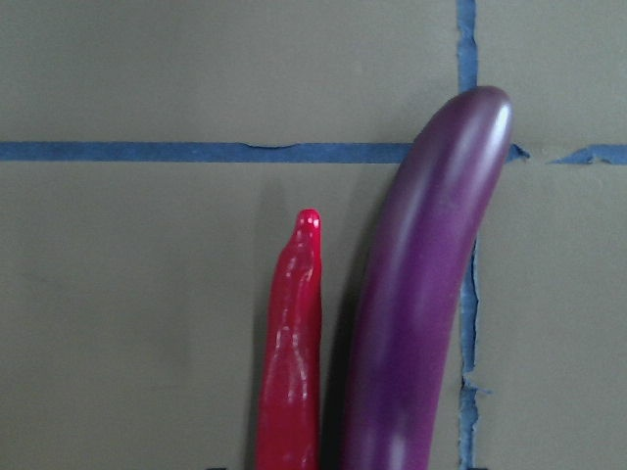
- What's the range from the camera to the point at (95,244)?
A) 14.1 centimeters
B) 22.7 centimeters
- B)
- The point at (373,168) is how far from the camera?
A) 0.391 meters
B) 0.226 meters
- B)
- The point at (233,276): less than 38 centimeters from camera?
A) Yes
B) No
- A)
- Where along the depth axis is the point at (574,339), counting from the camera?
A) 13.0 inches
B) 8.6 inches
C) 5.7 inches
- B)
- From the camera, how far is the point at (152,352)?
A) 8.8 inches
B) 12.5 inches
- A)
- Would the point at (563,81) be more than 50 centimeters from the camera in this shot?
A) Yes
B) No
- B)
